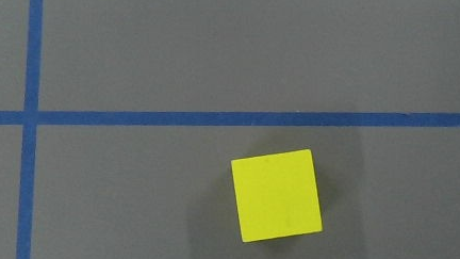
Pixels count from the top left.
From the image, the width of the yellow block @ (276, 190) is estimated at 4.9 cm.
